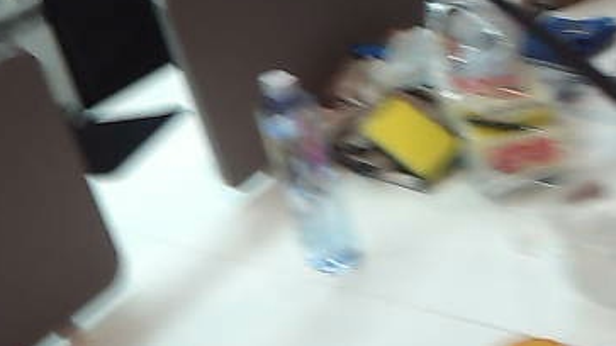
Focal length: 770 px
When sizing up the yellow sponge seen at 401,129 and the bottle seen at 291,129, the larger one is the bottle.
Of the bottle seen at 291,129 and the yellow sponge seen at 401,129, the one sitting further away is the yellow sponge.
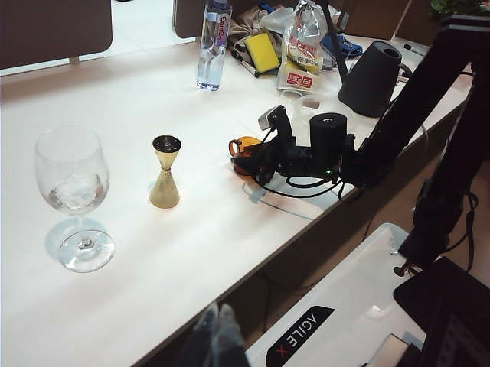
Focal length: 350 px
Of the snack bag seen at 302,61 and the jigger seen at 164,196, the one sitting further away is the snack bag.
